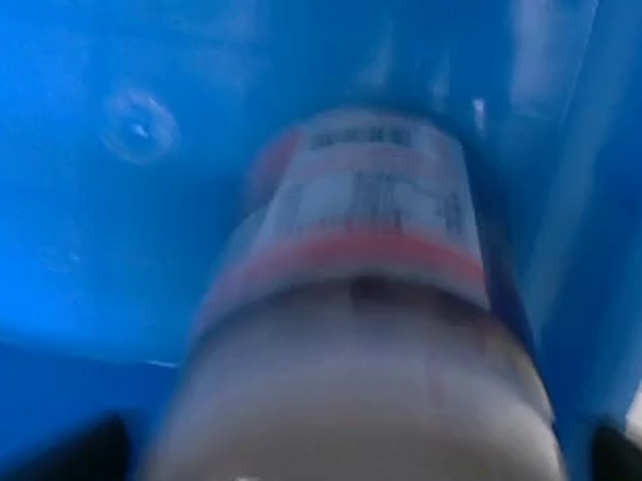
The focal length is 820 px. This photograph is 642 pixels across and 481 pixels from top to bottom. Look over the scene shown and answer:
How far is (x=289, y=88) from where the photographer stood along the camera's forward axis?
0.18 meters

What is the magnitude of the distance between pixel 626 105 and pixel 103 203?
12.2cm

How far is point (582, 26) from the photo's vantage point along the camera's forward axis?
0.564 ft

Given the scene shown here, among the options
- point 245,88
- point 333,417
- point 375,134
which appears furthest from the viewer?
point 245,88

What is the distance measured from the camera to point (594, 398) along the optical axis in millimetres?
207

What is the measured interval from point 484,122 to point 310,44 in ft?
0.13

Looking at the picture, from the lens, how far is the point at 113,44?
18.7cm

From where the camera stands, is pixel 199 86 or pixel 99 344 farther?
pixel 99 344

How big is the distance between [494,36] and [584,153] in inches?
1.30

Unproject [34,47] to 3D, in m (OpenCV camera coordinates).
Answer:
(-0.062, -0.041, 0.189)

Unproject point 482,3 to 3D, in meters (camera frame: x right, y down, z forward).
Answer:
(0.033, -0.048, 0.172)

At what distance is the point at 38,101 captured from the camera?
0.638ft

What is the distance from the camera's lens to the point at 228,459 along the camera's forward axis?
3.97 inches

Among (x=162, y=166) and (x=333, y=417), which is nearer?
(x=333, y=417)

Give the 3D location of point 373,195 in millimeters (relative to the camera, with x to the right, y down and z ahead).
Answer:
(9, -7, 134)

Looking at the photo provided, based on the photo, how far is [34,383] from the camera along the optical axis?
8.11 inches

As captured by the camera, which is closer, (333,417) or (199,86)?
(333,417)

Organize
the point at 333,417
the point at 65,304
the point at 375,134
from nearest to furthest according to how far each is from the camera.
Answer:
the point at 333,417
the point at 375,134
the point at 65,304

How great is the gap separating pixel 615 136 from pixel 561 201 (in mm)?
19

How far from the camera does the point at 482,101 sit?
0.18m

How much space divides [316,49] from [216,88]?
0.02 metres

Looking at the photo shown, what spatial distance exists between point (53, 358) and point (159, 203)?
52 mm

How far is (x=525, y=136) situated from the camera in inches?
7.18
